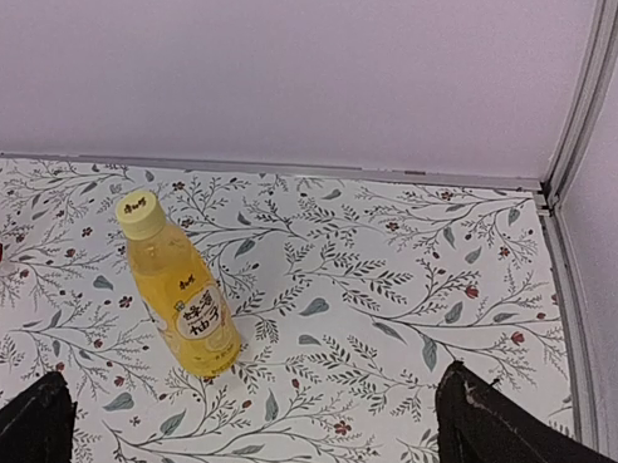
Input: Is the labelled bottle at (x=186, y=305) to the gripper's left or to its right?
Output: Left.
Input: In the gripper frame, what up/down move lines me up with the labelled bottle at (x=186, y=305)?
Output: 0.129 metres down.
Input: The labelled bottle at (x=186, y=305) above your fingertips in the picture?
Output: Yes.
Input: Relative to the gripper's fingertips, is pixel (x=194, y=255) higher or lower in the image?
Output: Higher.
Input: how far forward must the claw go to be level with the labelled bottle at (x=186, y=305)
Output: About 0.176 metres.
